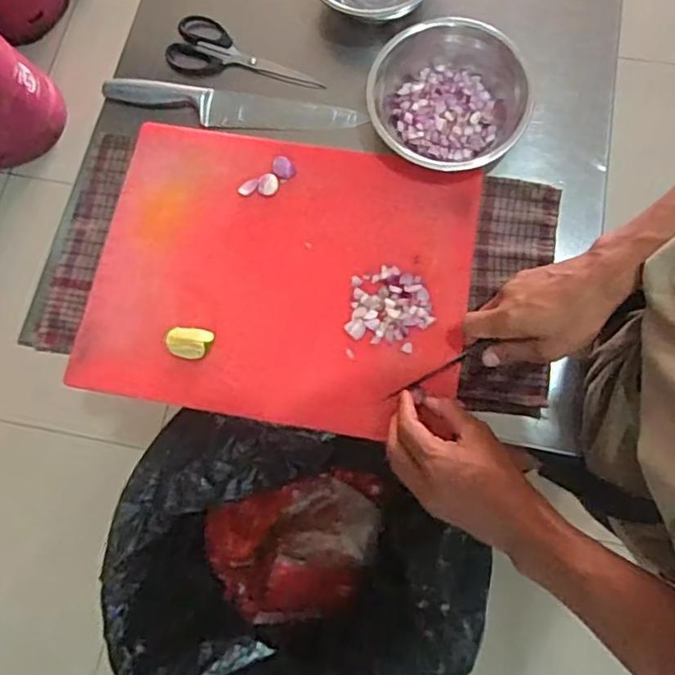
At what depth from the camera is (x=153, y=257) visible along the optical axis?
2.122 feet

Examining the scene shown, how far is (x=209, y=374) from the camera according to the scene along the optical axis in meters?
0.63

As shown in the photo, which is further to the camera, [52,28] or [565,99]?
[52,28]

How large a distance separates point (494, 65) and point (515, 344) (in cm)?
32.5

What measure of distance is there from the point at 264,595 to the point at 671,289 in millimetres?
844

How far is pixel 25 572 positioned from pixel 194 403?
1303mm

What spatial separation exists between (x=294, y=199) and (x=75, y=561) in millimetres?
1400

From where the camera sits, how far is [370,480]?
1071mm

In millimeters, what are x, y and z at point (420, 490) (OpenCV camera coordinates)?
(71, 116, 522)

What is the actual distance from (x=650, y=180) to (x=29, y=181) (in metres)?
1.76

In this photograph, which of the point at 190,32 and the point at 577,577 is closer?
the point at 577,577

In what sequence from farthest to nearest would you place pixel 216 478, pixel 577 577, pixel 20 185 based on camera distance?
pixel 20 185
pixel 216 478
pixel 577 577

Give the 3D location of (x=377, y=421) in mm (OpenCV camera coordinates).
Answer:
(43, 72, 607)

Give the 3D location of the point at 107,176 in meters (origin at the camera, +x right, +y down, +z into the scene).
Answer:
(-0.262, -0.190, 0.686)

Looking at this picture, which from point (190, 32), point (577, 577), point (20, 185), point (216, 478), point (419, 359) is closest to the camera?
point (577, 577)

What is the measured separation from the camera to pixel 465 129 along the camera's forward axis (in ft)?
2.03

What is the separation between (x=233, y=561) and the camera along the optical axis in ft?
3.55

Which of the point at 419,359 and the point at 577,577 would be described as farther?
the point at 419,359

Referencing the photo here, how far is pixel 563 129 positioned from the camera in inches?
24.29

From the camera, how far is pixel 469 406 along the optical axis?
61.5 centimetres

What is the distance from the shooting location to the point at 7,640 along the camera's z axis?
1.68 metres

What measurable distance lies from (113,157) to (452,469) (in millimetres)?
503

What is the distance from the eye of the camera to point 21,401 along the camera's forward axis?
1.60 metres
